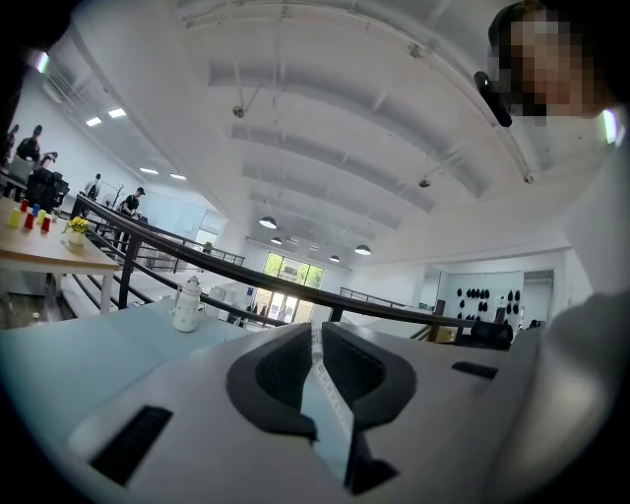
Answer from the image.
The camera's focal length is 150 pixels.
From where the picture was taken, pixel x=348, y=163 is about 317.3 cm away.
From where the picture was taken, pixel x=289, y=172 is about 396.6 cm away.
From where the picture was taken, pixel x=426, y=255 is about 349.2 cm away.
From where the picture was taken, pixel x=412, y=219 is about 429.4 cm away.
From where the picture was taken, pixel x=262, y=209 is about 576.3 cm away.
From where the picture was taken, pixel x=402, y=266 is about 440.1 cm away.
